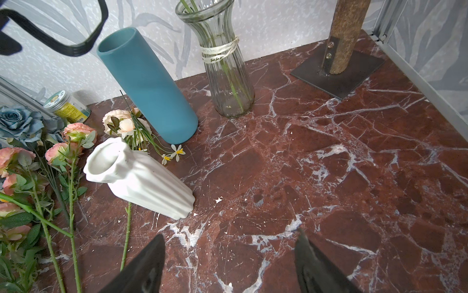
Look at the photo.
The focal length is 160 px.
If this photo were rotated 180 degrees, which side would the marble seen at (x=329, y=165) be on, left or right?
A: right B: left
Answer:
B: left
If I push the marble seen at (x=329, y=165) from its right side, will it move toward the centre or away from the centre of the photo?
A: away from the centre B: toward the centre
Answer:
B: toward the centre
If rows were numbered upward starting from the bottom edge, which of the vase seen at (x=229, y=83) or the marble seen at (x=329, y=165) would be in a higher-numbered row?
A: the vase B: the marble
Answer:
A: the vase
